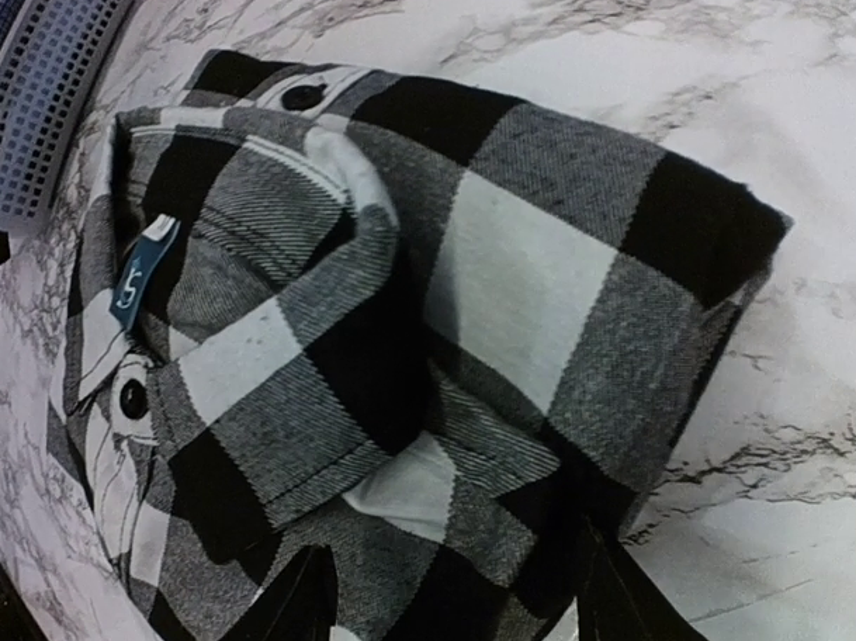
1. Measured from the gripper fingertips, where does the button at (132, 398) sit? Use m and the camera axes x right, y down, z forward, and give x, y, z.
(-0.095, -0.029, 0.035)
